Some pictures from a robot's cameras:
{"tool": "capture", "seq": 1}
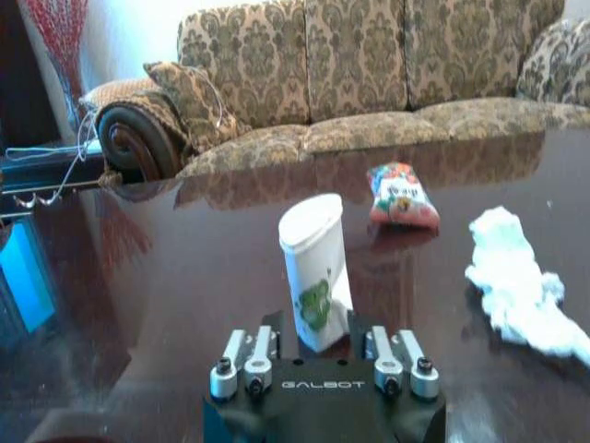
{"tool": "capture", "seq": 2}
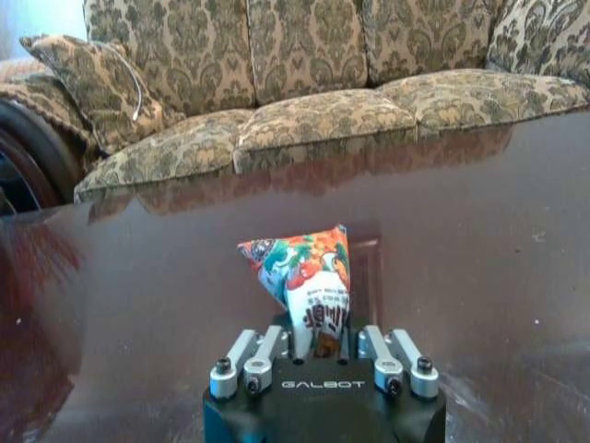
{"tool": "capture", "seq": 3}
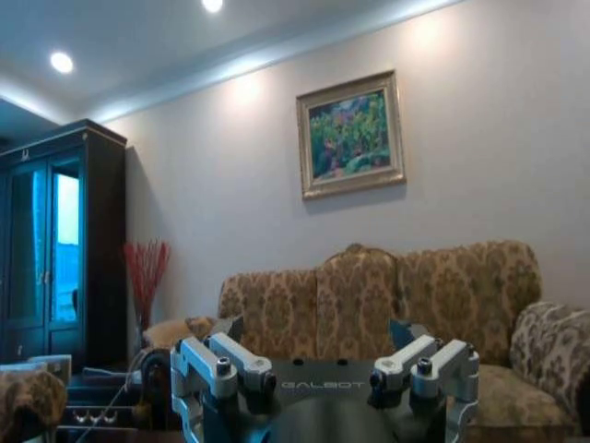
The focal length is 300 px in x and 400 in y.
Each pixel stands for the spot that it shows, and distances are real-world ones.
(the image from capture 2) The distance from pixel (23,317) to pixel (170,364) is 0.20 metres.
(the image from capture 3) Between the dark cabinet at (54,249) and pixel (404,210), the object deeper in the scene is the dark cabinet at (54,249).
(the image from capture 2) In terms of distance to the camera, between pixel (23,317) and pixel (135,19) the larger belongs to pixel (135,19).
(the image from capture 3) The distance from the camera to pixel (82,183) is 2.58 metres.
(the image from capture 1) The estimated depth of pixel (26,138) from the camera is 2.00 metres.
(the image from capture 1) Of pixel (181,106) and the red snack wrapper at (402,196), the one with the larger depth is pixel (181,106).
